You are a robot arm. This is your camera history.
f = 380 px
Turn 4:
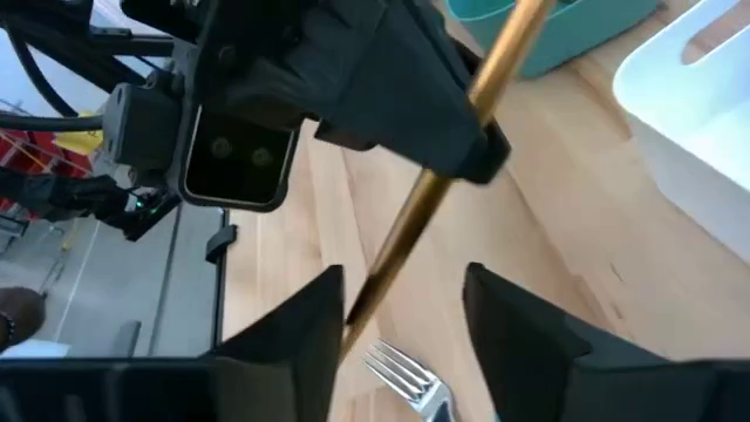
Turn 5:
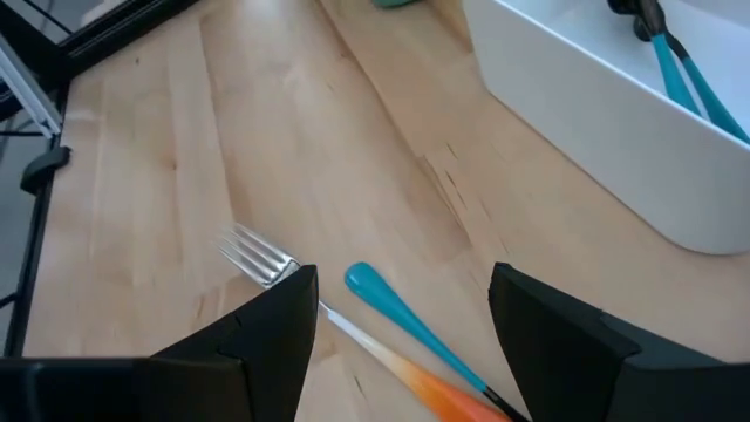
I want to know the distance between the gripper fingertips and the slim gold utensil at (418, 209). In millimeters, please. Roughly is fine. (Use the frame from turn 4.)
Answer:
30 millimeters
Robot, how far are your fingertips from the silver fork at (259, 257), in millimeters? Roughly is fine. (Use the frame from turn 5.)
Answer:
168 millimeters
